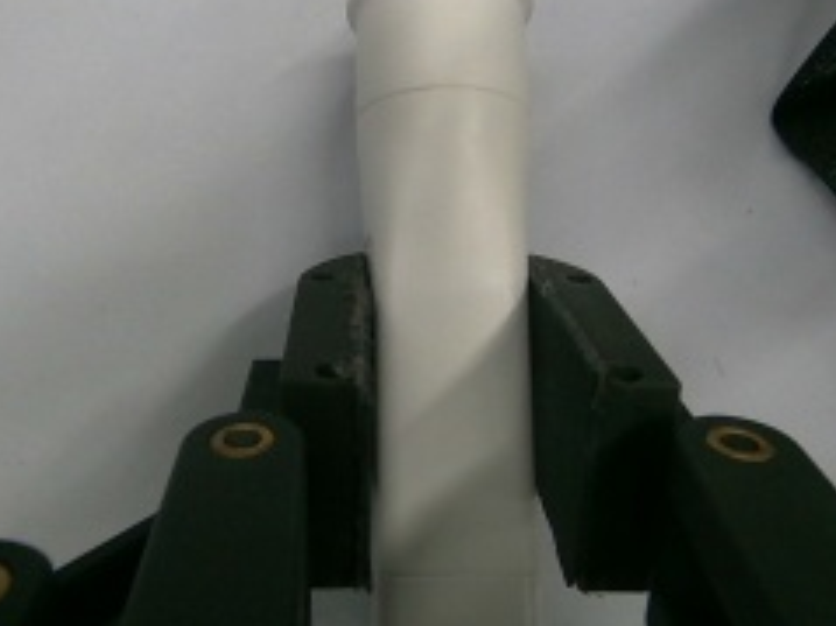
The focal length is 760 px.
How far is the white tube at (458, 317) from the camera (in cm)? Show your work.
Actual size: about 1.7 cm
Edges: (380, 319), (527, 317)
Apparent size = sqrt((527 - 380)^2 + (319 - 317)^2) = 147 px
Depth = focal length * actual size / apparent size = 760 * 1.7 / 147 = 8.8 cm
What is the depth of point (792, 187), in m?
0.118
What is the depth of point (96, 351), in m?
0.114
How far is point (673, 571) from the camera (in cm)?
7.2
